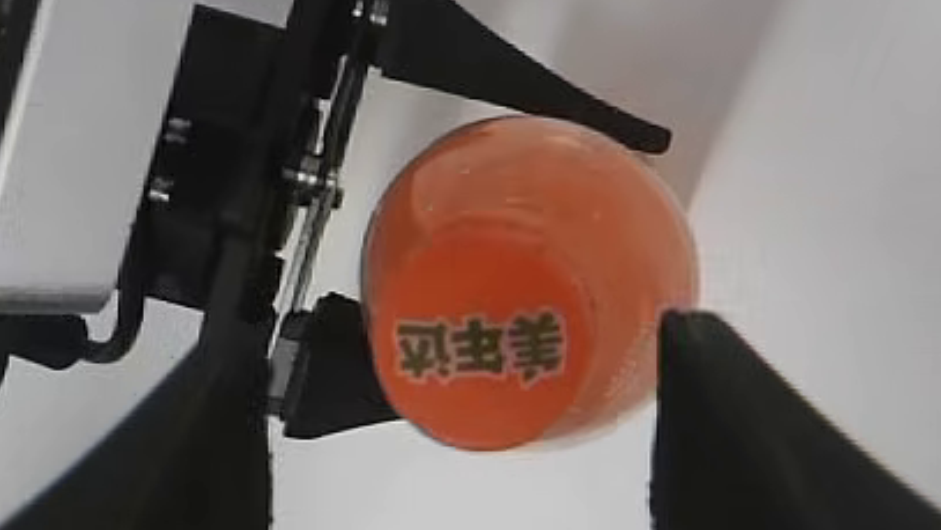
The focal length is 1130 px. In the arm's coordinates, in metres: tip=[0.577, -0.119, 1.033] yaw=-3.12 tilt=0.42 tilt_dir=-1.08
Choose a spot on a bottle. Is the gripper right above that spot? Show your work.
Bottle: pixel (528, 255)
Going straight down, the gripper lands at: (501, 352)
Offset right in the picture: about 0.003 m
Offset up in the picture: about 0.012 m
Picture right, in the arm's axes = (cos(yaw), sin(yaw)) = (cos(-3.12), sin(-3.12)) = (-1.000, -0.022)
Picture up, in the arm's axes = (-sin(yaw), cos(yaw)) = (0.022, -1.000)
Move = offset right * picture right + offset up * picture up = 0.003 * (-1.000, -0.022) + 0.012 * (0.022, -1.000) = (-0.003, -0.012) m
Target = tip + move = (0.577, -0.119) + (-0.003, -0.012) = (0.574, -0.131) m
Length of the move = sqrt((-0.003)^2 + (-0.012)^2) = 0.012 m
Lined up (within 0.02 m)? 0.012 < 0.02, so yes
